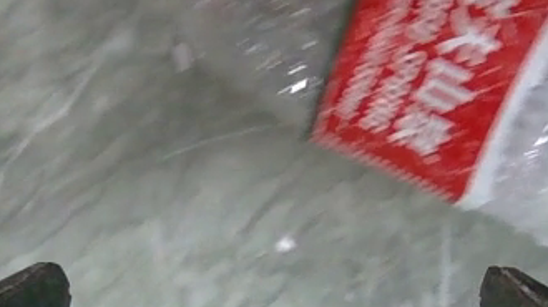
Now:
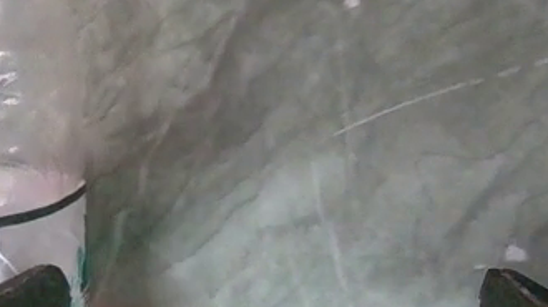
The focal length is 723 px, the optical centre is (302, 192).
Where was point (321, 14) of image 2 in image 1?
[162, 72]
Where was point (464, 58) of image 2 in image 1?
[258, 112]
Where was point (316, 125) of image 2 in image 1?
[150, 150]
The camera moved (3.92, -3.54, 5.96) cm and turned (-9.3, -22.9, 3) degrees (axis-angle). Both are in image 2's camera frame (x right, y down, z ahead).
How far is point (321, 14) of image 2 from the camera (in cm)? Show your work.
Same point in image 1: (162, 72)
Lens distortion: small
Corrected for the turn = (162, 72) rotated by (9.3, 22.9, -3) degrees = (446, -55)
Parallax in x = 446 - 321 = 125 px
Pixels from centre = 446 - 302 = 144 px
Depth = (focal length * move right - pixels from centre * move ahead) / parallax = (723 * 3.92 - 144 * 5.96) / 125 = (2834.16 - 858.24) / 125 = 1975.92 / 125 = 15.8 cm
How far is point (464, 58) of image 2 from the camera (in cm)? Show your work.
Same point in image 1: (258, 112)
Lens distortion: small
Corrected for the turn = (258, 112) rotated by (9.3, 22.9, -3) degrees = (553, -25)
Parallax in x = 553 - 464 = 89 px
Pixels from centre = 553 - 302 = 251 px
Depth = (focal length * move right - pixels from centre * move ahead) / parallax = (723 * 3.92 - 251 * 5.96) / 89 = (2834.16 - 1495.96) / 89 = 1338.2 / 89 = 15.0 cm
